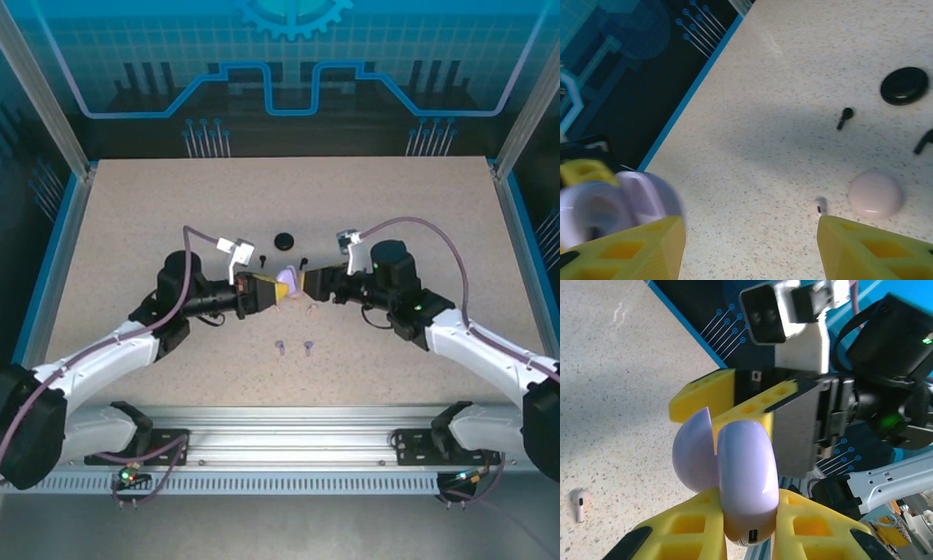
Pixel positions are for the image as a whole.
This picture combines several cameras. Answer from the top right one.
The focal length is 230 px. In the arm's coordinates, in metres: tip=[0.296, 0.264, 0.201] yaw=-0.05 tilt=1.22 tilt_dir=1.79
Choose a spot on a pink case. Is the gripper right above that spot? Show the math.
Pink case: at (875, 194)
Spot straight below the gripper: (873, 279)
Error right in the picture: about 0.030 m
Error up in the picture: about 0.069 m
Picture right, in the arm's axes = (cos(yaw), sin(yaw)) = (cos(-0.05), sin(-0.05)) = (0.999, -0.050)
Picture up, in the arm's axes = (-sin(yaw), cos(yaw)) = (0.050, 0.999)
Move = error right * picture right + error up * picture up = 0.030 * (0.999, -0.050) + 0.069 * (0.050, 0.999) = (0.033, 0.067) m
Goal = tip + move = (0.296, 0.264) + (0.033, 0.067) = (0.329, 0.331) m
Length of the move = sqrt(0.033^2 + 0.067^2) = 0.075 m
Lined up (within 0.02 m)? 0.075 >= 0.02, so no
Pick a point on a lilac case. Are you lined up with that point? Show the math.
Lilac case: at (612, 201)
Spot straight below the gripper: (873, 279)
Error right in the picture: about -0.040 m
Error up in the picture: about 0.008 m
Picture right, in the arm's axes = (cos(yaw), sin(yaw)) = (cos(-0.05), sin(-0.05)) = (0.999, -0.050)
Picture up, in the arm's axes = (-sin(yaw), cos(yaw)) = (0.050, 0.999)
Move = error right * picture right + error up * picture up = -0.040 * (0.999, -0.050) + 0.008 * (0.050, 0.999) = (-0.040, 0.010) m
Goal = tip + move = (0.296, 0.264) + (-0.040, 0.010) = (0.256, 0.274) m
Length of the move = sqrt((-0.040)^2 + 0.010^2) = 0.041 m
Lined up (within 0.02 m)? 0.041 >= 0.02, so no
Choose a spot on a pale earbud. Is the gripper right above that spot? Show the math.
Pale earbud: at (820, 204)
Spot straight below the gripper: (873, 279)
Error right in the picture: about -0.032 m
Error up in the picture: about 0.081 m
Picture right, in the arm's axes = (cos(yaw), sin(yaw)) = (cos(-0.05), sin(-0.05)) = (0.999, -0.050)
Picture up, in the arm's axes = (-sin(yaw), cos(yaw)) = (0.050, 0.999)
Move = error right * picture right + error up * picture up = -0.032 * (0.999, -0.050) + 0.081 * (0.050, 0.999) = (-0.028, 0.083) m
Goal = tip + move = (0.296, 0.264) + (-0.028, 0.083) = (0.268, 0.347) m
Length of the move = sqrt((-0.028)^2 + 0.083^2) = 0.088 m
Lined up (within 0.02 m)? 0.088 >= 0.02, so no
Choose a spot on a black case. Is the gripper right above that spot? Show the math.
Black case: at (904, 85)
Spot straight below the gripper: (873, 279)
Error right in the picture: about 0.101 m
Error up in the picture: about 0.181 m
Picture right, in the arm's axes = (cos(yaw), sin(yaw)) = (cos(-0.05), sin(-0.05)) = (0.999, -0.050)
Picture up, in the arm's axes = (-sin(yaw), cos(yaw)) = (0.050, 0.999)
Move = error right * picture right + error up * picture up = 0.101 * (0.999, -0.050) + 0.181 * (0.050, 0.999) = (0.110, 0.176) m
Goal = tip + move = (0.296, 0.264) + (0.110, 0.176) = (0.406, 0.440) m
Length of the move = sqrt(0.110^2 + 0.176^2) = 0.208 m
Lined up (within 0.02 m)? 0.208 >= 0.02, so no
